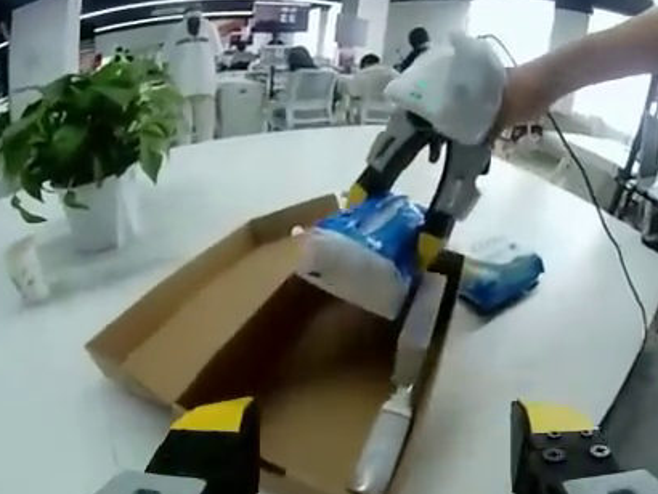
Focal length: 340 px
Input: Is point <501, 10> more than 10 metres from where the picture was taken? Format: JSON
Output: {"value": false}
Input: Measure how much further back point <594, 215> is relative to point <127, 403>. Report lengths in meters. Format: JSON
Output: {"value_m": 0.46}
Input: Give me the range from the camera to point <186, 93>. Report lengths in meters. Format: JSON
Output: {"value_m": 2.35}
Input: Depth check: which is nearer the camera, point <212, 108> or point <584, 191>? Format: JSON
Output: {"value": "point <584, 191>"}
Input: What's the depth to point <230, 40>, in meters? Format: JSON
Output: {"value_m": 5.19}
